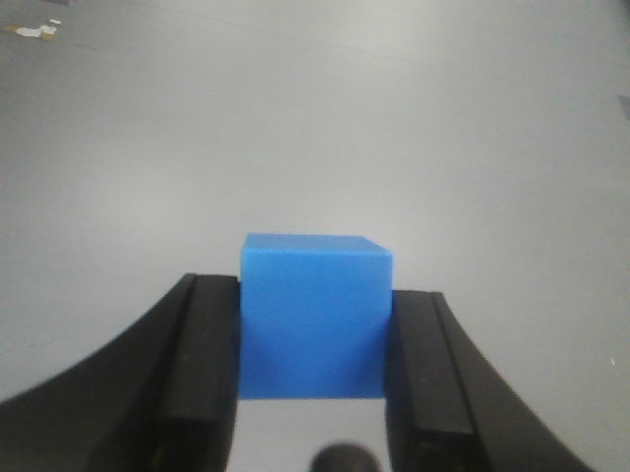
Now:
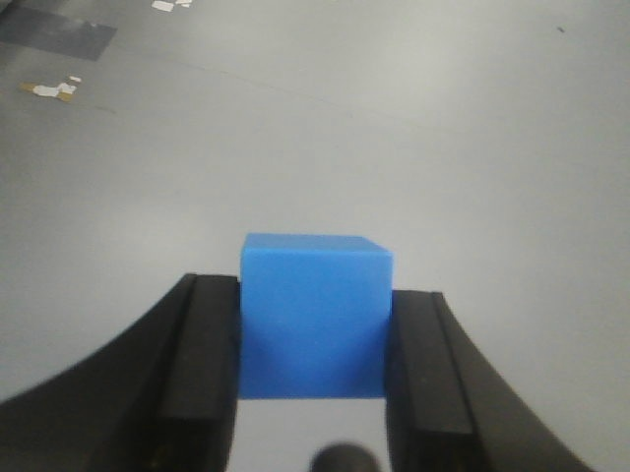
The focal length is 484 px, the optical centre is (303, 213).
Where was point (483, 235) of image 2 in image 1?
[449, 228]
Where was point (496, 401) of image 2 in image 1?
on the gripper
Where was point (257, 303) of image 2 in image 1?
moved
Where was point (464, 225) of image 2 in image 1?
[429, 220]
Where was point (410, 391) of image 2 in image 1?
on the gripper
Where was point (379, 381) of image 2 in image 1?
on the gripper
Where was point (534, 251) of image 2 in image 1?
[499, 239]
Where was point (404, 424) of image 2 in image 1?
on the gripper
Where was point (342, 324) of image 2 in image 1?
moved
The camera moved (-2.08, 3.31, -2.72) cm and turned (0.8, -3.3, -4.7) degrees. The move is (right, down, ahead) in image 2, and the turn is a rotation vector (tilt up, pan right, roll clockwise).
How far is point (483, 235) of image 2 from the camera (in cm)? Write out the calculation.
In image 1: (449, 228)
Lens distortion: small
Without the rotation = (449, 228) rotated by (-0.8, 3.3, 4.7) degrees = (478, 248)
Disparity in y = 248 − 235 = 13 px
Pixels from centre = 248 − 213 = 35 px
Depth = (focal length × move down − pixels from centre × move ahead) / disparity = (484 × 3.31 − 35 × (-2.72)) / 13 = (1602.04 − (-95.2)) / 13 = 1697.24 / 13 = 130.6 cm
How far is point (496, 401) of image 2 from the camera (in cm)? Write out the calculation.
In image 1: it moves with the camera, so can't triangulate
Depth ≈ 7.7 cm
